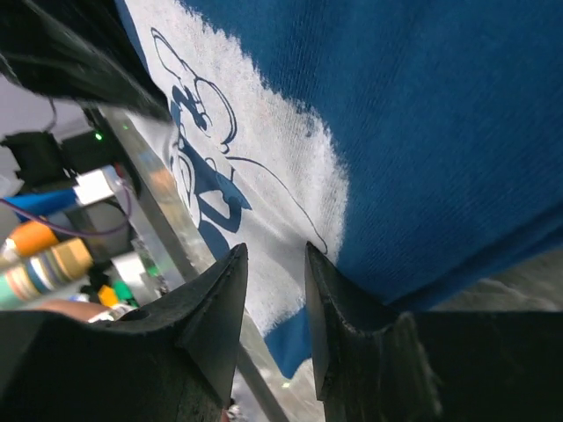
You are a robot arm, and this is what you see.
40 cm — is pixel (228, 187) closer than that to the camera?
Yes
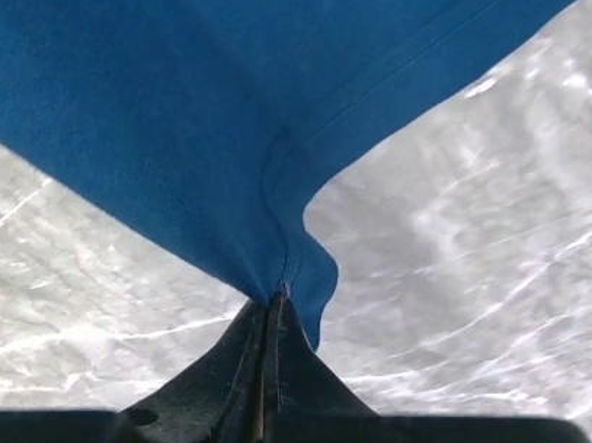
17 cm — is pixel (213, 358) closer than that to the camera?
Yes
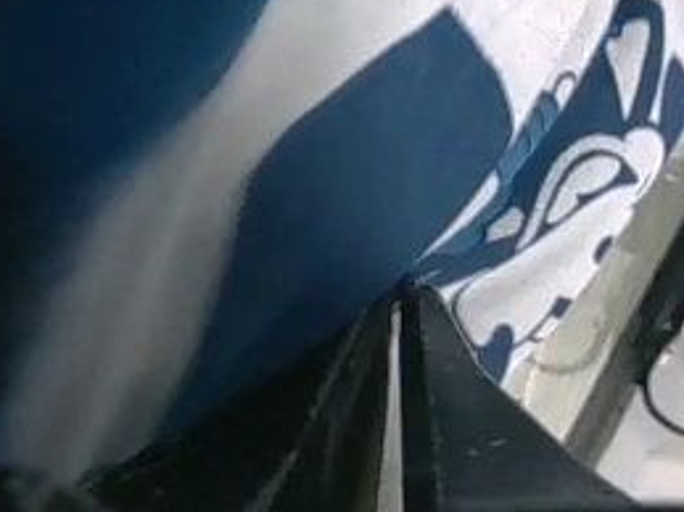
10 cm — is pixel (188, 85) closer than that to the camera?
Yes
